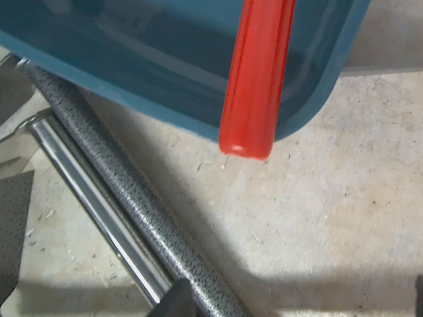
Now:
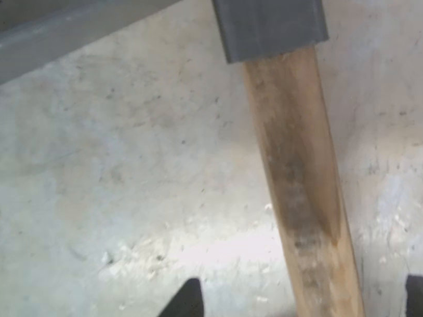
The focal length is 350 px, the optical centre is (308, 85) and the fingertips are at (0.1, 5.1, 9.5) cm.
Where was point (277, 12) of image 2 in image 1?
out of view
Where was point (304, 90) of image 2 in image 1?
out of view
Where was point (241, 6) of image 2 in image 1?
out of view
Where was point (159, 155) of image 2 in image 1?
[398, 144]
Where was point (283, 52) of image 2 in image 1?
out of view
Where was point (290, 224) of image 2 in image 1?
out of view
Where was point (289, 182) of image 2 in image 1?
out of view
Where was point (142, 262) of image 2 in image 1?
[363, 202]
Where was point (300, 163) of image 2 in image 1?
out of view
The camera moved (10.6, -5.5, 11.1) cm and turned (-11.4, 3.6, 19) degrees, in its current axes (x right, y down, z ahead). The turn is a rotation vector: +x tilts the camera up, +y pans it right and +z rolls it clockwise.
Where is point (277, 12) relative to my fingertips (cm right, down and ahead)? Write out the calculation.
Match in image 1: out of view, so can't triangulate
Depth ≈ 9.6 cm
Right of the camera = (x - centre x) * depth / focal length = (277 - 308) * 9.6 / 350 = -0.9 cm
Down from the camera = (y - centre y) * depth / focal length = (12 - 85) * 9.6 / 350 = -2.0 cm
Offset = (right, down, depth) - fingertips = (-0.9, -2.0, 9.6) - (0.1, 5.1, 9.5) = (-1.0, -7.1, 0.1) cm
Between the fingers? no
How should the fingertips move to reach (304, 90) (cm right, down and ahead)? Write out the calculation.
Match in image 1: out of view, so can't triangulate
Depth ≈ 10.6 cm
Right of the camera = (x - centre x) * depth / focal length = (304 - 308) * 10.6 / 350 = -0.1 cm
Down from the camera = (y - centre y) * depth / focal length = (90 - 85) * 10.6 / 350 = 0.2 cm
Offset = (right, down, depth) - fingertips = (-0.1, 0.2, 10.6) - (0.1, 5.1, 9.5) = (-0.2, -4.9, 1.1) cm
Between the fingers? no
